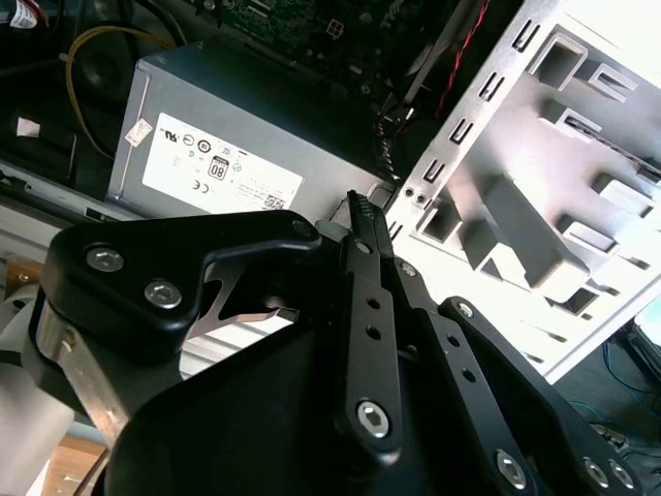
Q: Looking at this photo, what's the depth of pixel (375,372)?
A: ~7.4 cm
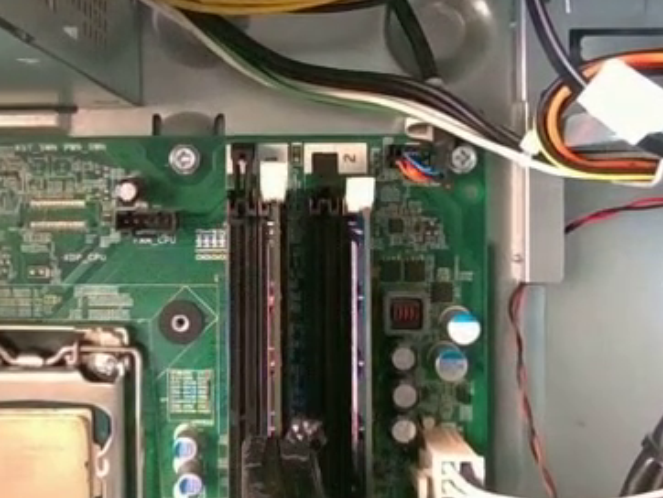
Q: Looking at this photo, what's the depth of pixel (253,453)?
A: ~14.4 cm
